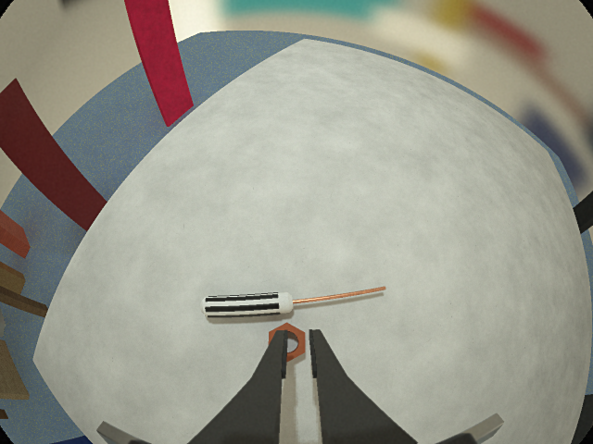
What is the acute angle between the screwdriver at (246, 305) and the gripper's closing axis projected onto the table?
6 degrees

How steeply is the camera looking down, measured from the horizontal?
61 degrees

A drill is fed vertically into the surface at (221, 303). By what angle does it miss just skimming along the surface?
83 degrees

